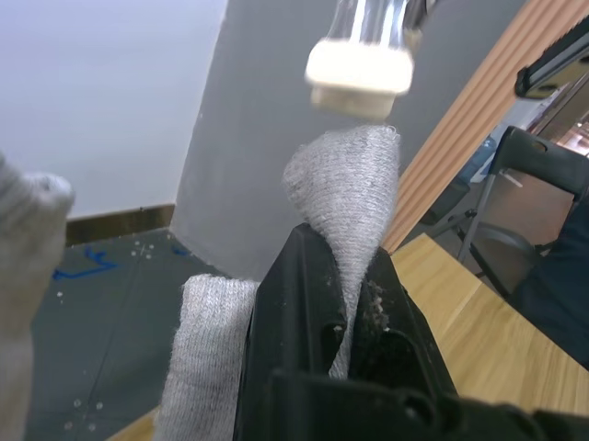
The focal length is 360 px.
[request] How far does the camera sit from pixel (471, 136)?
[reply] 36.1 centimetres.
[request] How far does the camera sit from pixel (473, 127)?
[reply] 35.7 centimetres.
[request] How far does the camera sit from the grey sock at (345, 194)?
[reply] 8.0 centimetres.
